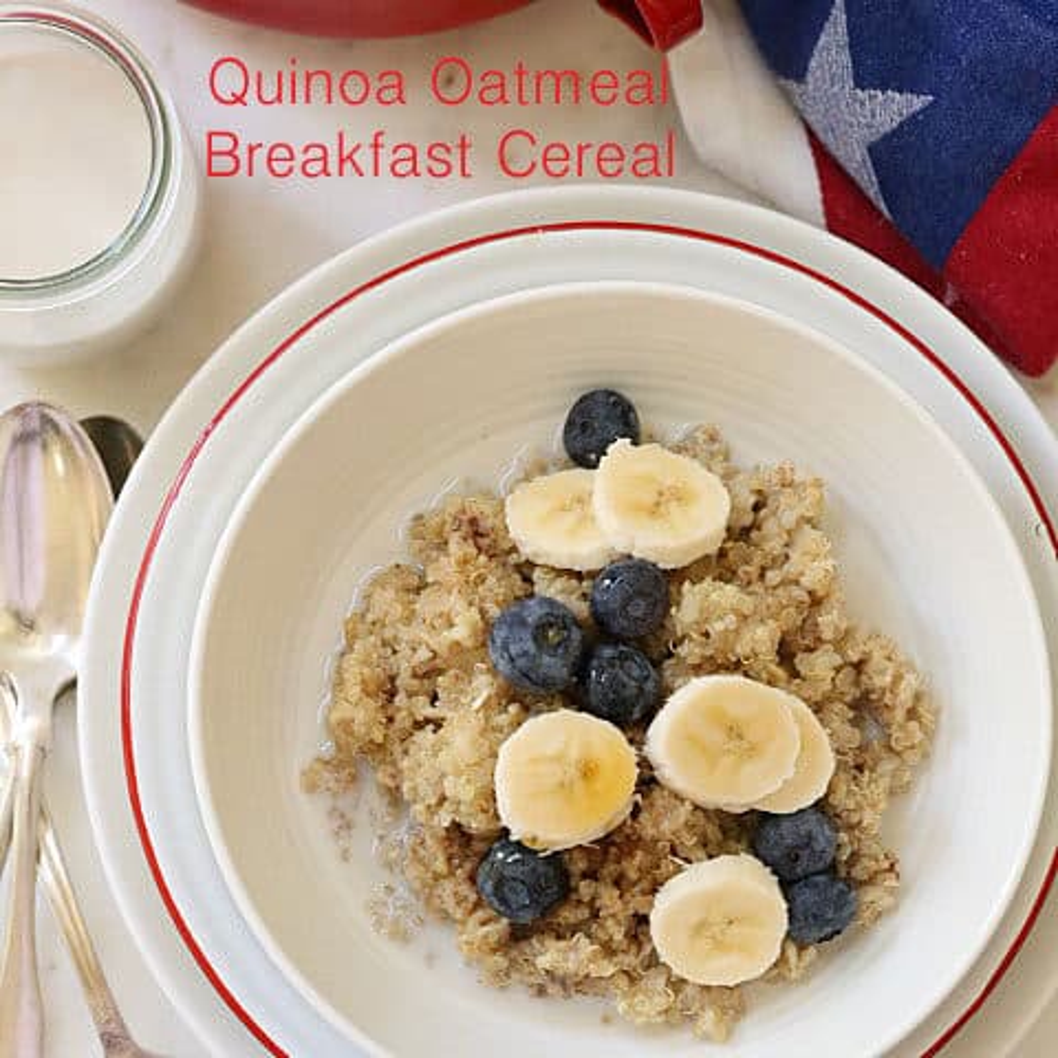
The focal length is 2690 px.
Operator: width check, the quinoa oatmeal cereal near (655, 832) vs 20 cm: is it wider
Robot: no
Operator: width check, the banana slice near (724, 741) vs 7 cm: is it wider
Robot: no
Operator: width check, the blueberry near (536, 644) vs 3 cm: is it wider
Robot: no
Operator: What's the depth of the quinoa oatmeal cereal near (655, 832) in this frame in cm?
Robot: 53.9 cm
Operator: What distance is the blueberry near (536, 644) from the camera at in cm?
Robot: 53.4 cm
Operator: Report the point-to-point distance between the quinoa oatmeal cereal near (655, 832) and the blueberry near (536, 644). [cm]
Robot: 4.5 cm
